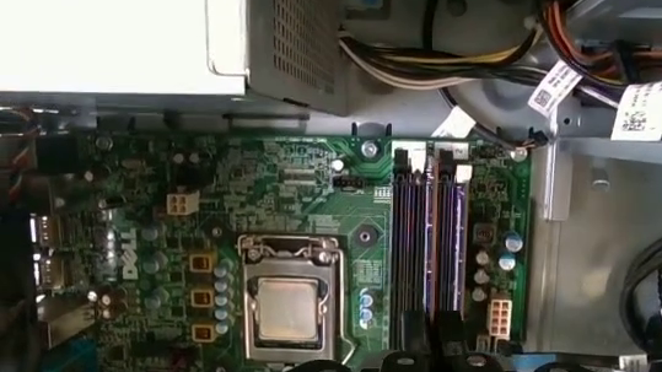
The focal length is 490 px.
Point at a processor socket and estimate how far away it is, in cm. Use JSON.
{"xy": [292, 273], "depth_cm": 24.1}
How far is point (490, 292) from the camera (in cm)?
24.0
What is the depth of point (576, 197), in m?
0.253
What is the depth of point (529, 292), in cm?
25.7
